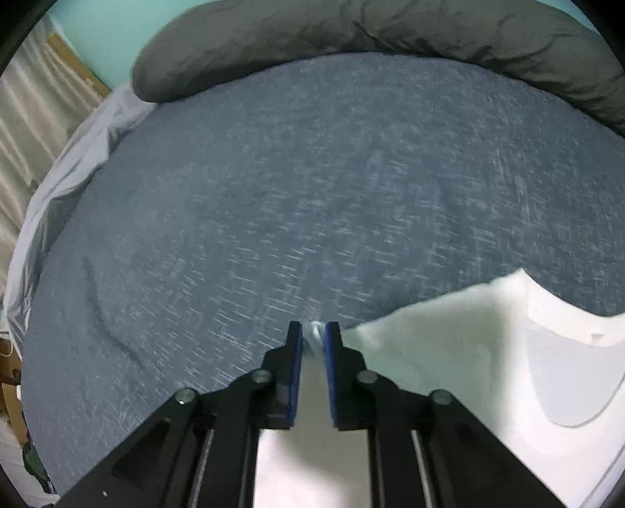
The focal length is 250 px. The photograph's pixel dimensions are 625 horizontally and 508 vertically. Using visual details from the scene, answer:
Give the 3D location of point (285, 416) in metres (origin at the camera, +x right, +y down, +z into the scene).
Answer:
(-0.009, 0.051, 0.065)

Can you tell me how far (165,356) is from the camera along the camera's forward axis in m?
0.17

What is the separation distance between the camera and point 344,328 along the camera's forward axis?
146 mm

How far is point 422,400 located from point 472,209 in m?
0.15

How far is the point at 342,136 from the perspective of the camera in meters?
0.23

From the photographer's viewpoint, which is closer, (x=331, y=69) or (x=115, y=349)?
(x=115, y=349)

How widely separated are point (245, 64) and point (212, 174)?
326 mm

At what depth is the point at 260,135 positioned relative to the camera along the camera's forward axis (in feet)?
0.89

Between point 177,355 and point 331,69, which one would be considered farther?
point 331,69

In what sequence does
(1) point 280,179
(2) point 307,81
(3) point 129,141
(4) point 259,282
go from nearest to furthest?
(4) point 259,282, (1) point 280,179, (2) point 307,81, (3) point 129,141

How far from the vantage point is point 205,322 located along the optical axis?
6.93 inches

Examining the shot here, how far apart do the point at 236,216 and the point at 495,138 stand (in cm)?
27.9

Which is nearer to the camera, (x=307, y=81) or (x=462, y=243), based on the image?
(x=462, y=243)

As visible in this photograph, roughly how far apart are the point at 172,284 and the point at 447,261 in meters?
0.23

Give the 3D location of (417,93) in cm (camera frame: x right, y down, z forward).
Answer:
(13.1, -20.3, 23.8)

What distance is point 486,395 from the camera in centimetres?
9.7

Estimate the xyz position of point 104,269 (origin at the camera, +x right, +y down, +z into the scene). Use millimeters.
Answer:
(-308, 18, 264)

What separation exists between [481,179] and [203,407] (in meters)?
0.24

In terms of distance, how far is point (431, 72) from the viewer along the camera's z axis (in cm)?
25.9

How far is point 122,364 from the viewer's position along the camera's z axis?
0.18 metres

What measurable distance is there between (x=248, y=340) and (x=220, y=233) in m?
0.10

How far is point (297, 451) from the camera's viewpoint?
109 millimetres

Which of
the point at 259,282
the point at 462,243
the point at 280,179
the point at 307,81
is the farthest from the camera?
the point at 307,81
